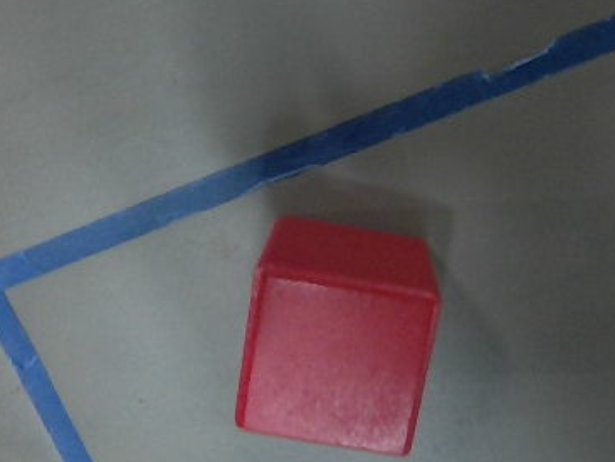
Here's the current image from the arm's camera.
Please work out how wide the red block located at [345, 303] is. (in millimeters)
49
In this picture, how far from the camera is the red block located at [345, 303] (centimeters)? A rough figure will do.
20
